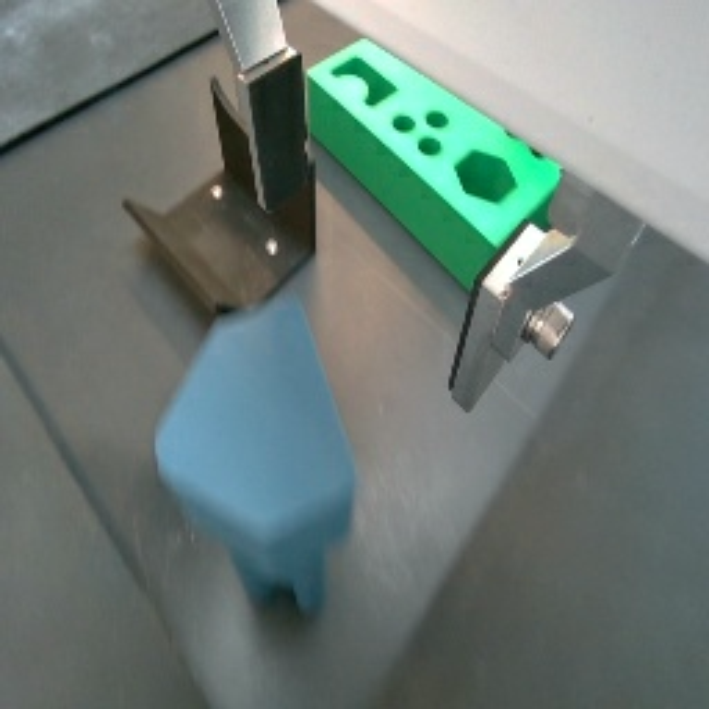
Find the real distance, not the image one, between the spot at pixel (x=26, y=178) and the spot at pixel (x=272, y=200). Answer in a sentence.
A string stretched from the spot at pixel (x=26, y=178) to the spot at pixel (x=272, y=200) would measure 0.390 meters.
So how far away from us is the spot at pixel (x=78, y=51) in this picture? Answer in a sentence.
Relative to the camera, the spot at pixel (x=78, y=51) sits at a depth of 0.454 meters.
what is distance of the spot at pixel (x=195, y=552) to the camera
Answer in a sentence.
From the viewpoint of this photo, the spot at pixel (x=195, y=552) is 0.272 meters away.
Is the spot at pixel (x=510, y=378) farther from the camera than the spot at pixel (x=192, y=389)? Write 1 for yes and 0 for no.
1
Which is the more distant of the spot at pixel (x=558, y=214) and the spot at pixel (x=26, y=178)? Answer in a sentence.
Depth comparison of the spot at pixel (x=558, y=214) and the spot at pixel (x=26, y=178): the farther is the spot at pixel (x=26, y=178).
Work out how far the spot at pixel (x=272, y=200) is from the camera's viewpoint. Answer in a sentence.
Judging by eye, the spot at pixel (x=272, y=200) is 0.156 meters from the camera.
